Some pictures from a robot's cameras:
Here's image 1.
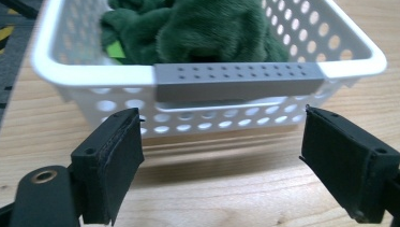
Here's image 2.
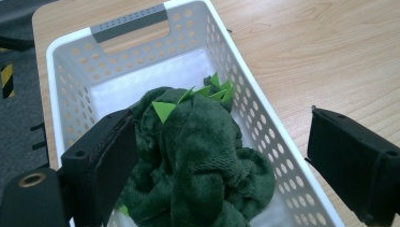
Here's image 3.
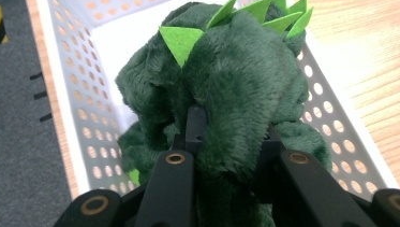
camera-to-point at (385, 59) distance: 226 millimeters
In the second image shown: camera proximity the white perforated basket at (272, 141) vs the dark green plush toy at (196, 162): the dark green plush toy
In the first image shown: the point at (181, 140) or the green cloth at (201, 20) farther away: the point at (181, 140)
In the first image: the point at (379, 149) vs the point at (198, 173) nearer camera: the point at (379, 149)
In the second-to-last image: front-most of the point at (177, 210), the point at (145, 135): the point at (177, 210)
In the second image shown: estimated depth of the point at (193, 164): 143 millimeters
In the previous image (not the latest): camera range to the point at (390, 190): 66 millimeters
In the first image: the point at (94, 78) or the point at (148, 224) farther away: the point at (148, 224)
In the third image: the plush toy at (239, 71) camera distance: 76 millimeters
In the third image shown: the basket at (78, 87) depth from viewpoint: 171 millimeters
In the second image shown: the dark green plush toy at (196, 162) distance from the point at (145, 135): 79 millimeters
